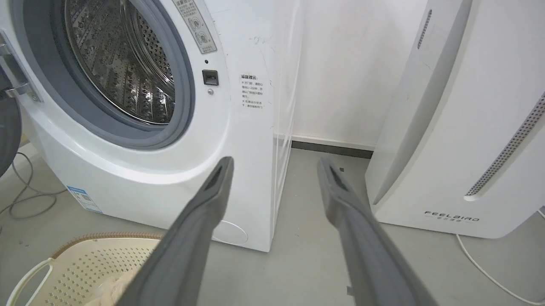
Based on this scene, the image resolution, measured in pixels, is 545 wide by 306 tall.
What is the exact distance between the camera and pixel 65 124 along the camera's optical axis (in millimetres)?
450

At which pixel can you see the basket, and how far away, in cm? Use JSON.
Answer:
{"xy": [80, 263], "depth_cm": 46.4}

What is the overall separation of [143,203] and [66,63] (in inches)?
14.10

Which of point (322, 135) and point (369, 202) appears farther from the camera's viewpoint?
point (322, 135)

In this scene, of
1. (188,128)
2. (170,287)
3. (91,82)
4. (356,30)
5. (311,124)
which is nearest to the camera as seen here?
(170,287)

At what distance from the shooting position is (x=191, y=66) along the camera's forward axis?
309 mm

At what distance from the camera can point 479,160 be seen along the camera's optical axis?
0.44 meters

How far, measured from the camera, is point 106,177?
504 millimetres

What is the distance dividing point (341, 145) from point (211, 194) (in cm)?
89.4

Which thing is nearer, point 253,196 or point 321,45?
point 253,196

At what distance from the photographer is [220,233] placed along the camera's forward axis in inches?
21.65

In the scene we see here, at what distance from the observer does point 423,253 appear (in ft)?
1.94

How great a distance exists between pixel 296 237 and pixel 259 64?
0.53m

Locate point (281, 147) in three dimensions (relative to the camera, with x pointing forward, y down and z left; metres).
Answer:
(0.488, -0.008, -0.021)

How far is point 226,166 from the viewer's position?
0.334ft

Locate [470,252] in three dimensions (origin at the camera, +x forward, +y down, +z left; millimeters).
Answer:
(586, 297, -579)

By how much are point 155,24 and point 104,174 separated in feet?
1.31

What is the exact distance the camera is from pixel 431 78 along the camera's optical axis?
16.23 inches
